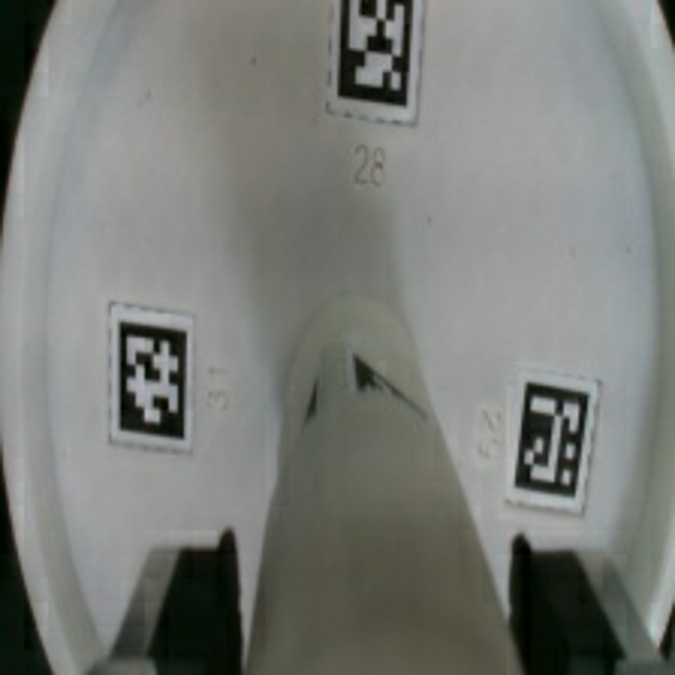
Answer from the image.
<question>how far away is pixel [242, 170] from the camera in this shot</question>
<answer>5.4 inches</answer>
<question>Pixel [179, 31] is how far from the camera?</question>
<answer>5.2 inches</answer>
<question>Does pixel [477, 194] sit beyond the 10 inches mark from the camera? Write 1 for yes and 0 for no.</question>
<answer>0</answer>
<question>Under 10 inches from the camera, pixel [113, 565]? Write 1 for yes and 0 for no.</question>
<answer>1</answer>
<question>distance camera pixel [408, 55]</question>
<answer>5.3 inches</answer>
